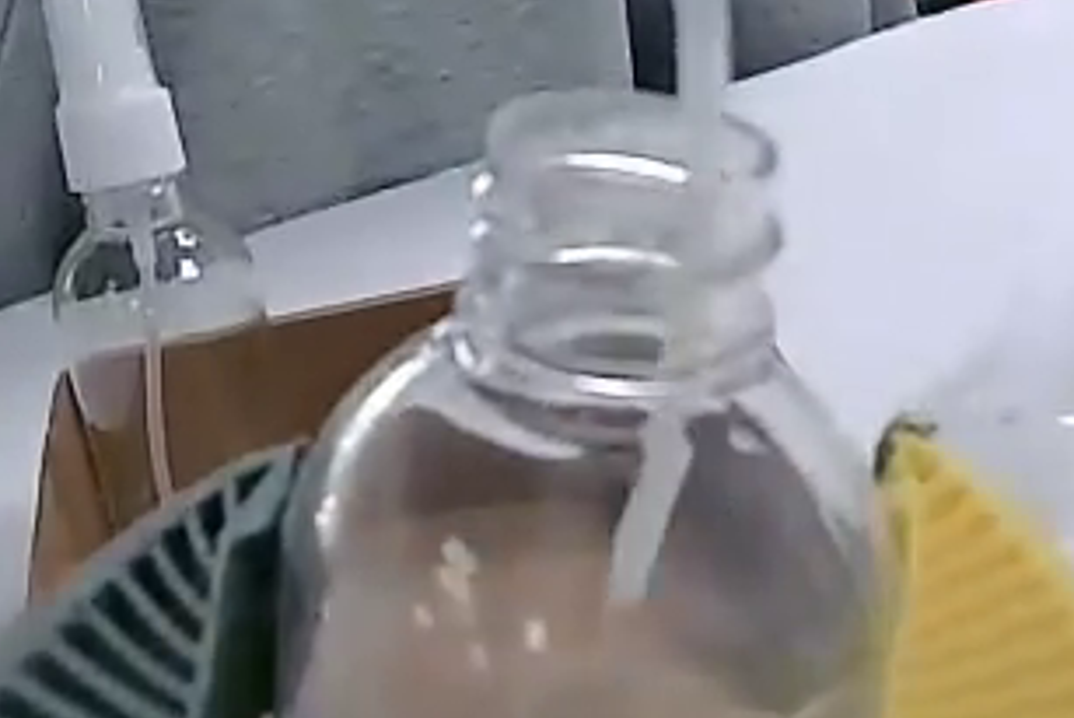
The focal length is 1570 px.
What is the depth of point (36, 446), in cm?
45.4
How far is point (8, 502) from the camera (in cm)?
43.2
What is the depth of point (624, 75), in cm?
58.0
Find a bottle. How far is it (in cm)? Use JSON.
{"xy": [585, 639], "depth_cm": 10.4}
